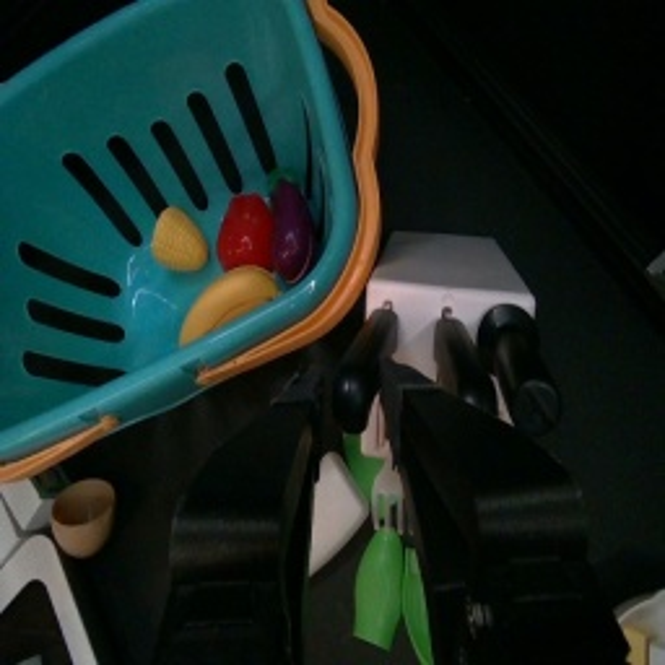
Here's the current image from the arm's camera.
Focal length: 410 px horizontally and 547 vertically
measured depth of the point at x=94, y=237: 30.5 cm.
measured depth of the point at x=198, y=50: 24.6 cm.
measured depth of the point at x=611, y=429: 24.9 cm.
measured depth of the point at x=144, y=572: 29.4 cm.
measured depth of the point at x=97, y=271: 31.2 cm.
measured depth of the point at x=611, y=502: 24.1 cm.
